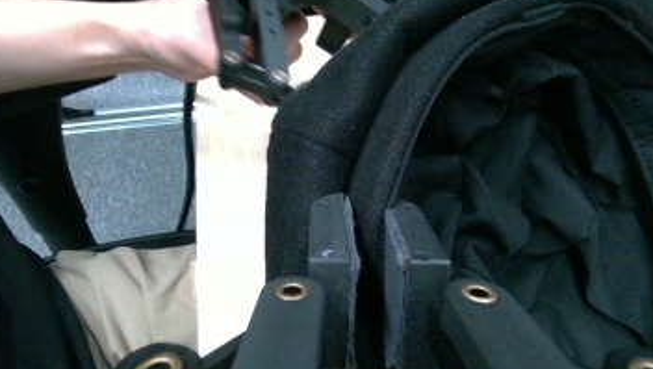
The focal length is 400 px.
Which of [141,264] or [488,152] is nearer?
[488,152]

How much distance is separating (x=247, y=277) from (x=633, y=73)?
0.249 m

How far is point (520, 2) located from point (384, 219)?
0.264 ft

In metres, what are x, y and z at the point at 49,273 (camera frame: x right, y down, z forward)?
(-0.239, 0.077, 0.339)

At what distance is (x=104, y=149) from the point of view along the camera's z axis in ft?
3.683

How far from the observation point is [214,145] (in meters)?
0.358

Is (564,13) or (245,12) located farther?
(245,12)

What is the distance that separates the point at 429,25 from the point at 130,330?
0.355m

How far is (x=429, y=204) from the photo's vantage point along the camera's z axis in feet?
0.554

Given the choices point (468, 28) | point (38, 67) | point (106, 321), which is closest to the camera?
point (468, 28)

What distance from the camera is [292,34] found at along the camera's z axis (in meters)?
0.247

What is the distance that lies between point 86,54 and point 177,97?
974 millimetres

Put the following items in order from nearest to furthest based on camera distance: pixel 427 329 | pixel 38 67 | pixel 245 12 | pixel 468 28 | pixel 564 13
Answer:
pixel 427 329
pixel 468 28
pixel 564 13
pixel 245 12
pixel 38 67

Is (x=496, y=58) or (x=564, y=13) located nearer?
(x=564, y=13)

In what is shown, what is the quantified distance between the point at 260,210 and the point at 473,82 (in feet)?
0.659

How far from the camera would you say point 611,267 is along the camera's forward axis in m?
0.177

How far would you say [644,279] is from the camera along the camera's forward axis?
6.89 inches

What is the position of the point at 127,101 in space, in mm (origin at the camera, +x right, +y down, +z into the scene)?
(-590, -246, 1186)

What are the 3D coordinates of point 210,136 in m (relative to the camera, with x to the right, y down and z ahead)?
(-0.105, -0.043, 0.365)

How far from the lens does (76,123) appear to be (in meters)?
1.169

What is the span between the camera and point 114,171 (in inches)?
42.67

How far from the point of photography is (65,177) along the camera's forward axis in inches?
17.74

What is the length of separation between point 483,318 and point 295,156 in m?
0.071
